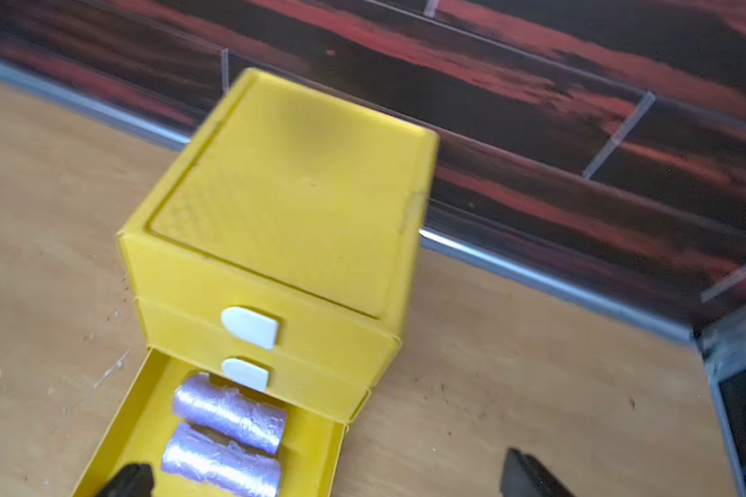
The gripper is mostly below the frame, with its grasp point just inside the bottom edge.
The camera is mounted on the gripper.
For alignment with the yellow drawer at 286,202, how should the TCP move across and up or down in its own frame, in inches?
Left: 1.0in / down: 1.7in
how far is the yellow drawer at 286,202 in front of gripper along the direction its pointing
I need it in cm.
23.6cm
